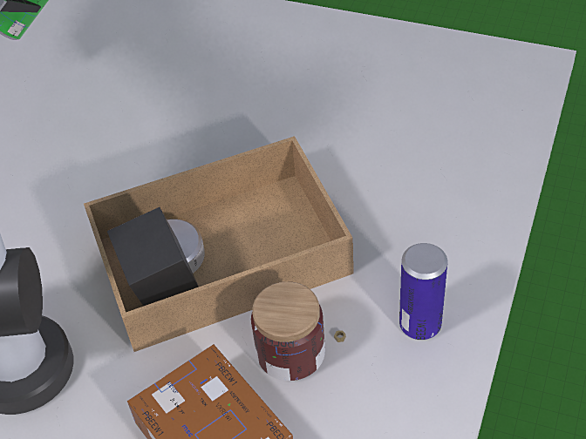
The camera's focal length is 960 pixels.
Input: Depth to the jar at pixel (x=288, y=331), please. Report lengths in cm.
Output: That's 109.5 cm.
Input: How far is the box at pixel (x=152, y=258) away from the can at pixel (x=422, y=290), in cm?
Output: Roughly 32.3 cm.
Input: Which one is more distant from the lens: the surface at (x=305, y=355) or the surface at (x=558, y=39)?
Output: The surface at (x=558, y=39) is deeper.
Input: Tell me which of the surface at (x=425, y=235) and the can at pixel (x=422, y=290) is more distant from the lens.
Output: The farther one is the surface at (x=425, y=235).
